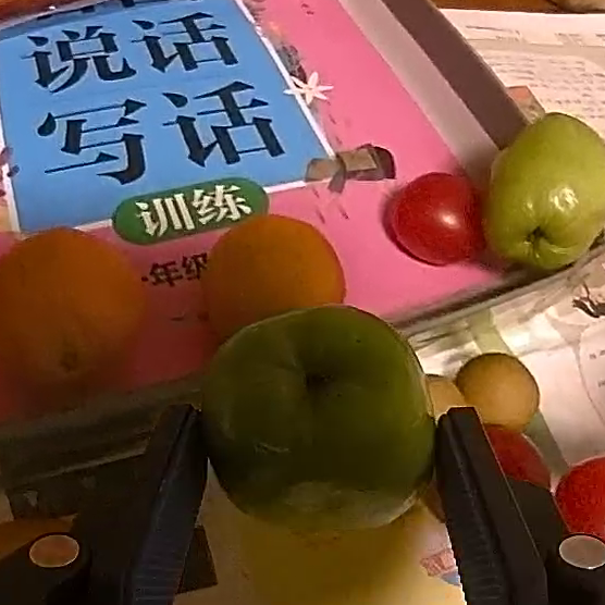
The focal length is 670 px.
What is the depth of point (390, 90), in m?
0.273
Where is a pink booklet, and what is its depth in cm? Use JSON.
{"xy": [146, 126], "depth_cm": 22.8}
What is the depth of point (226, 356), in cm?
11.0
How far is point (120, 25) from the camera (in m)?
0.259
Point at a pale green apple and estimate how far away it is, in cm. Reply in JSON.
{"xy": [554, 192], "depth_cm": 18.1}
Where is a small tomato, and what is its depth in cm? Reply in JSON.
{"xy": [434, 219], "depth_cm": 20.7}
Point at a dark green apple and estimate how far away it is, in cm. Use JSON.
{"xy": [320, 420], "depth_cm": 10.1}
